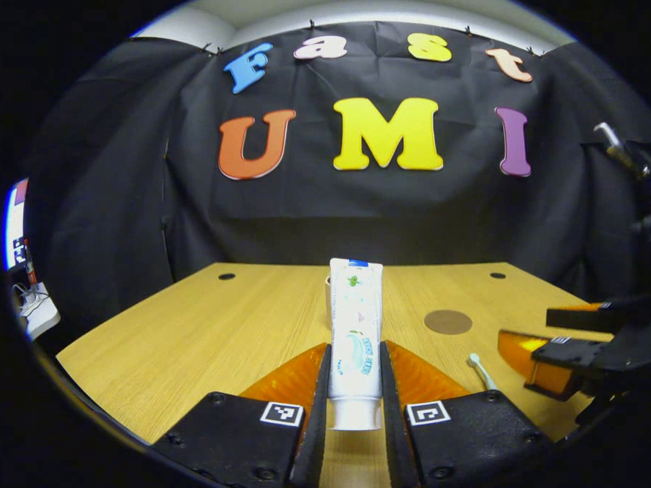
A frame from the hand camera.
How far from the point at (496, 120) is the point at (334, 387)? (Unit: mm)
915mm

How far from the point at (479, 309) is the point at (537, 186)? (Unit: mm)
610mm

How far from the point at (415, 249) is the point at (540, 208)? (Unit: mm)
509mm

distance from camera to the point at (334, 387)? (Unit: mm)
95mm

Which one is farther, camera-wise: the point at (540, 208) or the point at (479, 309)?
the point at (540, 208)

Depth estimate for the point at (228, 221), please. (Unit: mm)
719mm

